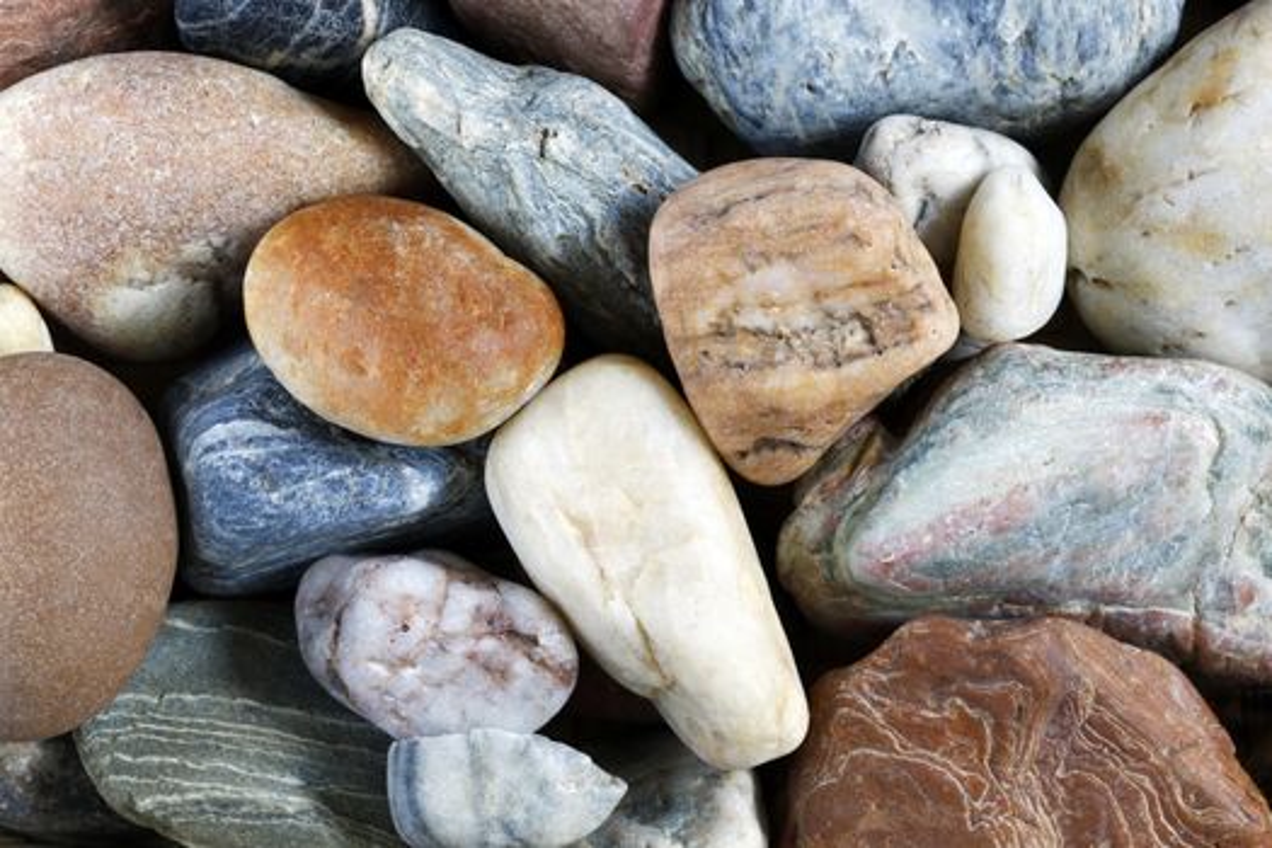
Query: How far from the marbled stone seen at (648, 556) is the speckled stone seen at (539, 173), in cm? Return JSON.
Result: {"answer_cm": 5.0}
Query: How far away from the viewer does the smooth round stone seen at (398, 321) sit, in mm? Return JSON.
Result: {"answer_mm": 288}
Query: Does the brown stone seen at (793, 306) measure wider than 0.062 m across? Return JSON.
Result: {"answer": false}
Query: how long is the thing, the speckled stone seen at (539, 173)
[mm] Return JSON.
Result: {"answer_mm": 52}
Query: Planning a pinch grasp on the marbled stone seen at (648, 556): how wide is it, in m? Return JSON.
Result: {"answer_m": 0.026}
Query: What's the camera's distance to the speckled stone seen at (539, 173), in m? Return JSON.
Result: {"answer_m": 0.298}
